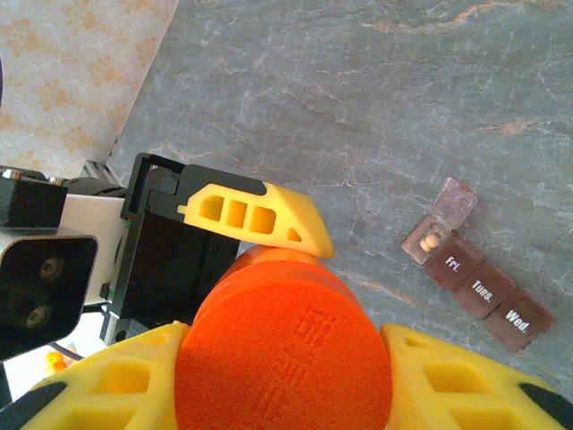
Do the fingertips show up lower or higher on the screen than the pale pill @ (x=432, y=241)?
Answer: The fingertips are lower in the 2D image.
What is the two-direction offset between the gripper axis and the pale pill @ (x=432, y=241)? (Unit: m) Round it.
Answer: You'd move 0.12 m to the right and 0.08 m down.
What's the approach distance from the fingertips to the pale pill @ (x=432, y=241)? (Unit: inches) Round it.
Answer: About 7 in, forward only.
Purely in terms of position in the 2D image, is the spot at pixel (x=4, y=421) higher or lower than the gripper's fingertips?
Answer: In the 2D image, the spot at pixel (x=4, y=421) appears lower than the gripper's fingertips.
